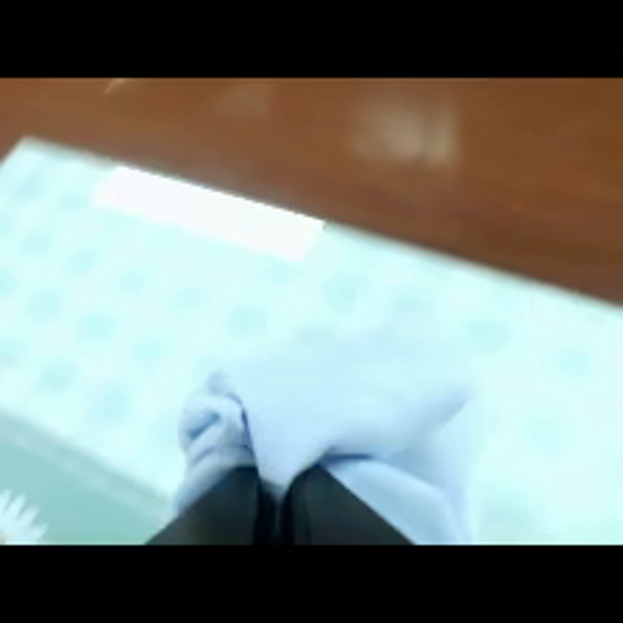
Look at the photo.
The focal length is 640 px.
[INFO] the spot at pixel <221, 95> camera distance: 88 centimetres
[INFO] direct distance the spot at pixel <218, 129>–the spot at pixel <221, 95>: 7 centimetres
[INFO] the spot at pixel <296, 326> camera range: 67 centimetres
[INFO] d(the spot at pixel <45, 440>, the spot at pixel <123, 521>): 13 centimetres
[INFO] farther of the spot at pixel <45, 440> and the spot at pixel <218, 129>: The spot at pixel <218, 129>
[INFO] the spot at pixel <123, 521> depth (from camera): 60 centimetres
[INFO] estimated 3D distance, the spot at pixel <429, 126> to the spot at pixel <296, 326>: 32 centimetres
